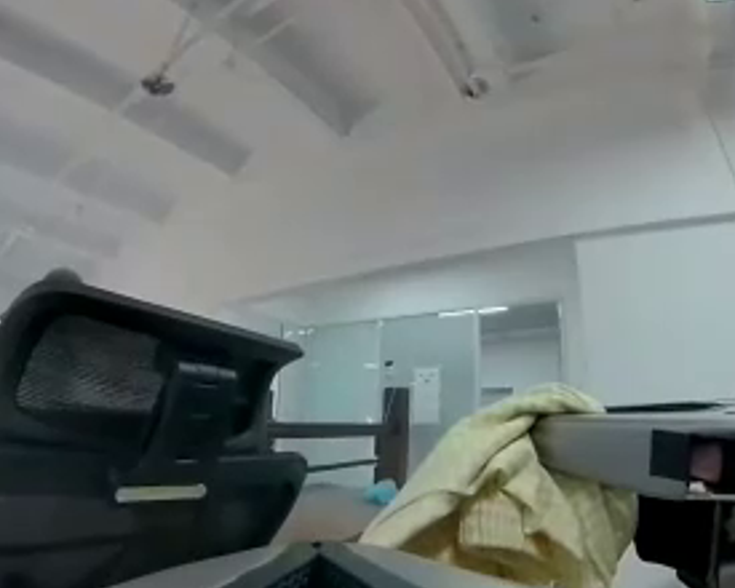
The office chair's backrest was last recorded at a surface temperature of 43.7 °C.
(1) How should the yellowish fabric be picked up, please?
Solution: Pinch a fold and lift gently
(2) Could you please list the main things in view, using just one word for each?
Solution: Chair, cloth, table, wall, ceiling
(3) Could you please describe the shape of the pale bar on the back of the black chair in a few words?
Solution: Long, thin and straight
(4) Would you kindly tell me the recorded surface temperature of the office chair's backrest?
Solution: 43.7 °C
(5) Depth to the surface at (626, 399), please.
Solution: 2.2 m
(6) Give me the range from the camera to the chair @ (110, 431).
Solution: 0.3 m
